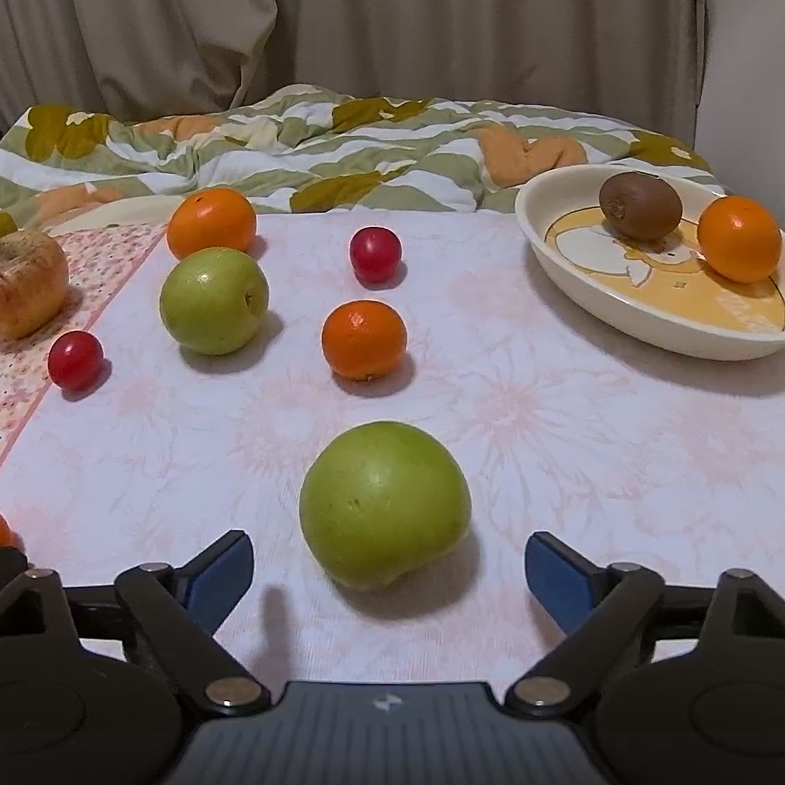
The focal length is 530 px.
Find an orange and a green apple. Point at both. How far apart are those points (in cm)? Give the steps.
Orange: pixel (740, 237), depth ~ 24.6 cm
Green apple: pixel (384, 497), depth ~ 14.3 cm
Difference across the image ~ 24.6 cm
Depth difference = 24.6 - 14.3 = 10.3 cm
Distance = sqrt(difference across the image**2 + depth difference**2) = sqrt(24.6**2 + 10.3**2) = 26.7 cm
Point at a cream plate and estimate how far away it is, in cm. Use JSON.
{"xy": [658, 294], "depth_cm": 26.6}
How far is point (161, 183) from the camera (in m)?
0.862
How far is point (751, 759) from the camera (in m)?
0.037
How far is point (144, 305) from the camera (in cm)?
29.7
